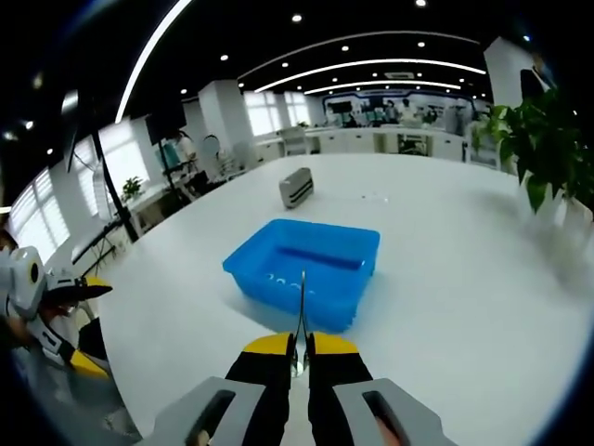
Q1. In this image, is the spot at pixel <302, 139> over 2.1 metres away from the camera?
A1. Yes

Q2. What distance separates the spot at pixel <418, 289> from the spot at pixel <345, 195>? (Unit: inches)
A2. 12.4 inches

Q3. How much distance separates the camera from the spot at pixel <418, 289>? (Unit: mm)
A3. 202 millimetres

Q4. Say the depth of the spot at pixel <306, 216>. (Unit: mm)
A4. 414 millimetres

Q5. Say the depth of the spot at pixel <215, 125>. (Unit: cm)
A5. 340.5 centimetres

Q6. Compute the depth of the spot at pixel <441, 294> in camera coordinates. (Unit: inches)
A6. 7.3 inches

